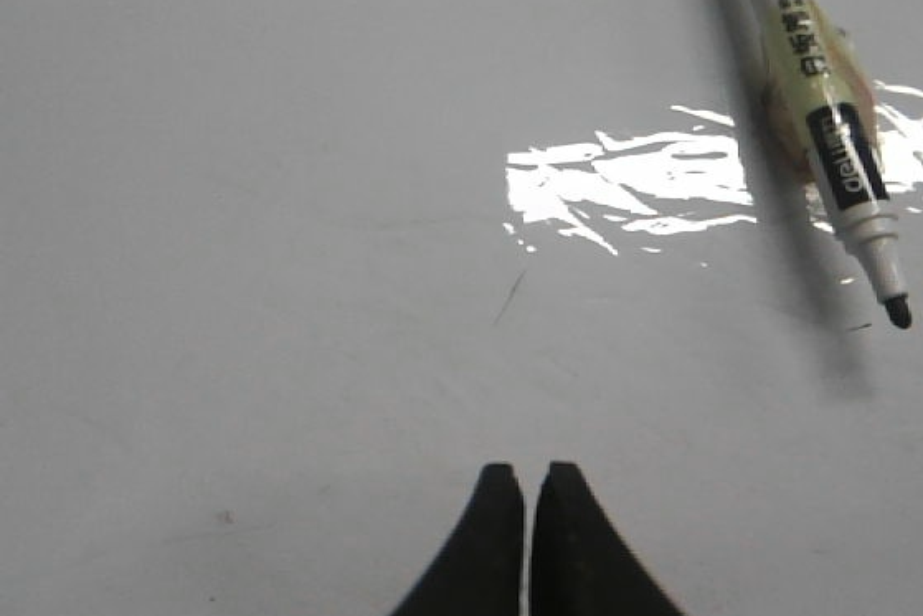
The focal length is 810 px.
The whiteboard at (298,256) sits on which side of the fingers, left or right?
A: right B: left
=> B
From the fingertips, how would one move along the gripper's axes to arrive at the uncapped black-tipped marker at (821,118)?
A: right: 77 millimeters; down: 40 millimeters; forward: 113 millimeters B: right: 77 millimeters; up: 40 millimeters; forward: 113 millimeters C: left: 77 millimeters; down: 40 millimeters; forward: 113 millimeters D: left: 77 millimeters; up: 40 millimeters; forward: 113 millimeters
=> B
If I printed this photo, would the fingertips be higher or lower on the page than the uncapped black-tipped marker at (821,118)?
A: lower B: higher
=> A
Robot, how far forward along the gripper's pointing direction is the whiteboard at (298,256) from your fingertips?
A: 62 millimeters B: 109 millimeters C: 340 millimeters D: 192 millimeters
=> B
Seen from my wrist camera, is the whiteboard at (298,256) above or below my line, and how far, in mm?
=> Up: 5 millimeters.
